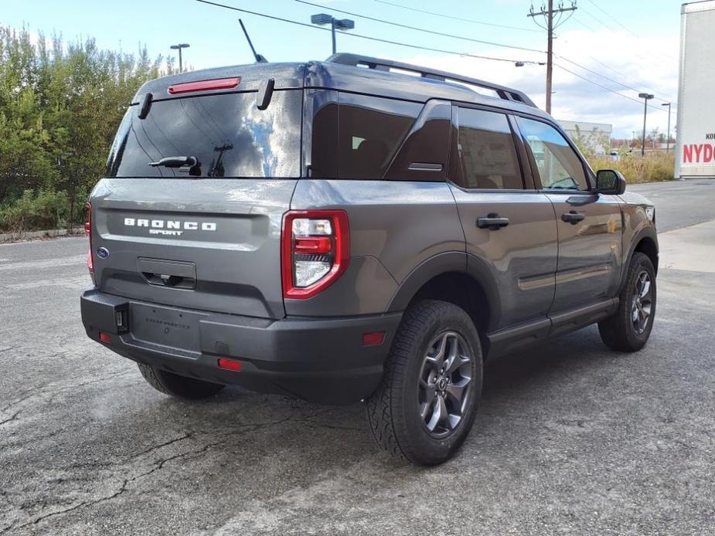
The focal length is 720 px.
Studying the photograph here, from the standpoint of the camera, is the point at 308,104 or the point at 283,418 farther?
the point at 283,418

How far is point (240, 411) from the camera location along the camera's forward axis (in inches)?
169

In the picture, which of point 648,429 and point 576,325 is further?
point 576,325

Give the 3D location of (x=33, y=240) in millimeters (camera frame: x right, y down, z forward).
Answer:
(-6784, -575, 14984)

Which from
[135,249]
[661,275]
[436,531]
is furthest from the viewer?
[661,275]

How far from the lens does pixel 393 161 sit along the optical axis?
3387 mm

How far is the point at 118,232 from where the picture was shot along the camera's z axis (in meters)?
3.62

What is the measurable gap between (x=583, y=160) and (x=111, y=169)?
320 centimetres

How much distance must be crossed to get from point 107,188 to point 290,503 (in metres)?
1.87

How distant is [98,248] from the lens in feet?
12.3

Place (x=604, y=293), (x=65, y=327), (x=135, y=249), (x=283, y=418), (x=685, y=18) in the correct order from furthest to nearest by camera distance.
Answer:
(x=685, y=18)
(x=65, y=327)
(x=604, y=293)
(x=283, y=418)
(x=135, y=249)

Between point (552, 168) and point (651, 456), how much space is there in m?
1.95

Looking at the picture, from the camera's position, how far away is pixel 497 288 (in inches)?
153

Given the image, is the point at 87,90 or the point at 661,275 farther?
the point at 87,90

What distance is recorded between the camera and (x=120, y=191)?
11.9 ft

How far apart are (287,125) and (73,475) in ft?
6.37

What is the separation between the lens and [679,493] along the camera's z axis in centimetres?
322

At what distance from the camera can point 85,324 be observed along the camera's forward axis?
3766 millimetres

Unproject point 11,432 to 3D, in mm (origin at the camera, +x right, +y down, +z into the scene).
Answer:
(-1914, 910, 3963)

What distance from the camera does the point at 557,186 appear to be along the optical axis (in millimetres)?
4695

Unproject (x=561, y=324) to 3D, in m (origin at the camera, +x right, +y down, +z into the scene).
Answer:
(1.31, 0.37, 4.61)

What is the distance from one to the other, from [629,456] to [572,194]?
1858mm

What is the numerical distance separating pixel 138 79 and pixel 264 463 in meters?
17.0
